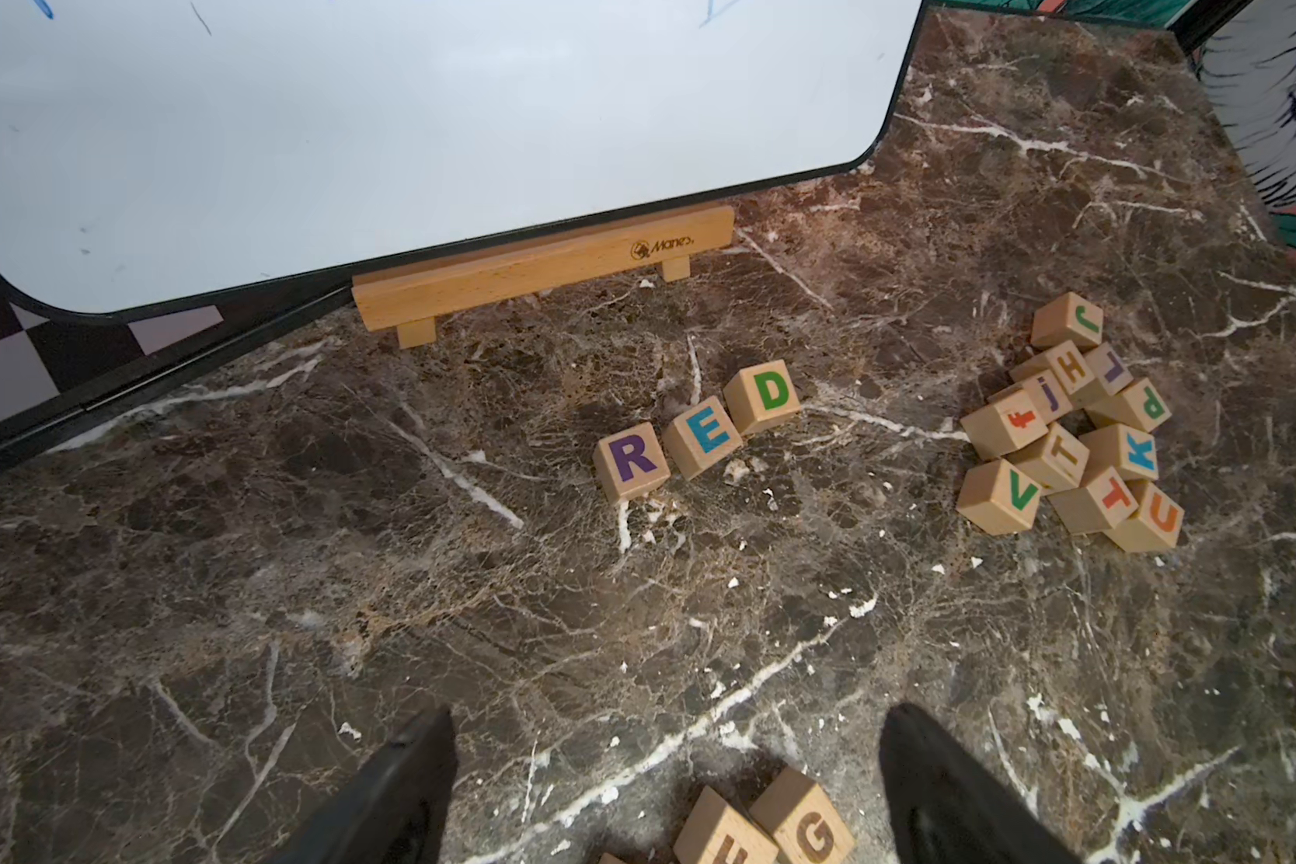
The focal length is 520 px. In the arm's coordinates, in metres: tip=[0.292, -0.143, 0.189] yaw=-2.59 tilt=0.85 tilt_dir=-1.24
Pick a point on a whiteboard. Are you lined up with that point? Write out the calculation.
Whiteboard: at (194, 137)
Going straight down, the gripper lands at: (575, 671)
Error right in the picture ≈ -0.151 m
Error up in the picture ≈ 0.169 m
Picture right, in the arm's axes = (cos(yaw), sin(yaw)) = (cos(-2.59), sin(-2.59)) = (-0.852, -0.524)
Picture up, in the arm's axes = (-sin(yaw), cos(yaw)) = (0.524, -0.852)
Move = error right × picture right + error up × picture up = -0.151 × (-0.852, -0.524) + 0.169 × (0.524, -0.852) = (0.217, -0.065) m
Target = tip + move = (0.292, -0.143) + (0.217, -0.065) = (0.509, -0.208) m
Length of the move = √(0.217² + (-0.065)²) = 0.227 m
Lined up (within 0.02 m)? 0.227 ≥ 0.02, so no
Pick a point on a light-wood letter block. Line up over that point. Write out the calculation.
Light-wood letter block: at (795, 810)
Going straight down, the gripper lands at: (575, 671)
Error right in the picture ≈ 0.098 m
Error up in the picture ≈ -0.053 m
Picture right, in the arm's axes = (cos(yaw), sin(yaw)) = (cos(-2.59), sin(-2.59)) = (-0.852, -0.524)
Picture up, in the arm's axes = (-sin(yaw), cos(yaw)) = (0.524, -0.852)
Move = error right × picture right + error up × picture up = 0.098 × (-0.852, -0.524) + (-0.053) × (0.524, -0.852) = (-0.111, -0.006) m
Target = tip + move = (0.292, -0.143) + (-0.111, -0.006) = (0.181, -0.149) m
Length of the move = √((-0.111)² + (-0.006)²) = 0.111 m
Lined up already (within 0.02 m)? 0.111 ≥ 0.02, so no
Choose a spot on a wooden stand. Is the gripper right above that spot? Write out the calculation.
Wooden stand: at (406, 296)
Going straight down, the gripper lands at: (575, 671)
Error right in the picture ≈ -0.088 m
Error up in the picture ≈ 0.148 m
Picture right, in the arm's axes = (cos(yaw), sin(yaw)) = (cos(-2.59), sin(-2.59)) = (-0.852, -0.524)
Picture up, in the arm's axes = (-sin(yaw), cos(yaw)) = (0.524, -0.852)
Move = error right × picture right + error up × picture up = -0.088 × (-0.852, -0.524) + 0.148 × (0.524, -0.852) = (0.153, -0.080) m
Target = tip + move = (0.292, -0.143) + (0.153, -0.080) = (0.445, -0.223) m
Length of the move = √(0.153² + (-0.080)²) = 0.173 m
Lined up (within 0.02 m)? 0.173 ≥ 0.02, so no
